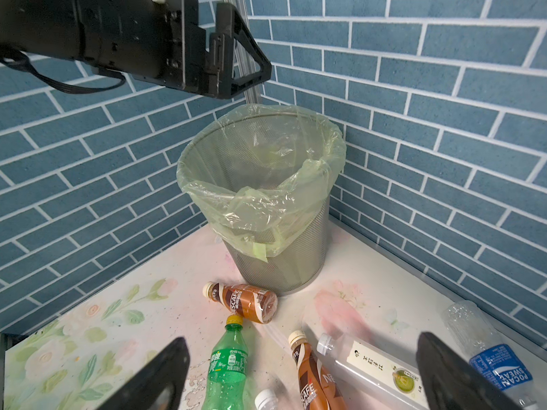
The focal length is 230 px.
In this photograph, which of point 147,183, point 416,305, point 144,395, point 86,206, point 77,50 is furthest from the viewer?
point 147,183

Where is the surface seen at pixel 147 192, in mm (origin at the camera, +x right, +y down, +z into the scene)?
(-311, -26, 624)

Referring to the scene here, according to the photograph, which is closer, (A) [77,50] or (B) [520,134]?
(A) [77,50]

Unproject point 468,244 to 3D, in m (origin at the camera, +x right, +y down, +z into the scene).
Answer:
(0.361, 0.067, 0.385)

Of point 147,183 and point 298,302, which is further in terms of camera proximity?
point 147,183

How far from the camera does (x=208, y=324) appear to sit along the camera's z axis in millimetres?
489

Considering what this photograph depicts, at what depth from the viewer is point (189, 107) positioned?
603 millimetres

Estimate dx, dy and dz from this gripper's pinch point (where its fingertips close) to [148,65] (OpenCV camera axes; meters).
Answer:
(-0.104, -0.154, 0.102)

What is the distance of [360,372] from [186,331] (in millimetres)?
344

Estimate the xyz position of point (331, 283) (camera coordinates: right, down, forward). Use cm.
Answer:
(13.2, 16.7, 50.4)

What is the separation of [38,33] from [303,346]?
441mm

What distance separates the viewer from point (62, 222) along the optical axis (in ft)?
1.772

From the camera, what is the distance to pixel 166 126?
589mm

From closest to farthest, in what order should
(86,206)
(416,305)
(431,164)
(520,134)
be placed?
(520,134) → (431,164) → (416,305) → (86,206)

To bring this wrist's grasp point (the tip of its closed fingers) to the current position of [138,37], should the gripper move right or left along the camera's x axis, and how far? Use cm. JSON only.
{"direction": "left", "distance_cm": 10.2}

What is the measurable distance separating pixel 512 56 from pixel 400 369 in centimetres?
41.5

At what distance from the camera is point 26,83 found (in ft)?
1.427

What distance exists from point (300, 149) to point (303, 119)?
0.199 ft

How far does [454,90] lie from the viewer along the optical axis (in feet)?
1.005

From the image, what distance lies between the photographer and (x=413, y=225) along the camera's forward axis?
46.7cm

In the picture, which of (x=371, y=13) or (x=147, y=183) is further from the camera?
(x=147, y=183)

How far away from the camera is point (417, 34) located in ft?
1.031

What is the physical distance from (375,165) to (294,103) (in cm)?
25.2

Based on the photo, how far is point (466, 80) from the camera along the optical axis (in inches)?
11.46

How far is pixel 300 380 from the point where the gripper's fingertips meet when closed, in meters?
0.336

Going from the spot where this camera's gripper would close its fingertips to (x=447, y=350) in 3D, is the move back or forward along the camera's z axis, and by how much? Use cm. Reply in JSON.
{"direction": "back", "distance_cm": 1.8}

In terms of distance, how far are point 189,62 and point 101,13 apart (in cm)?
5.4
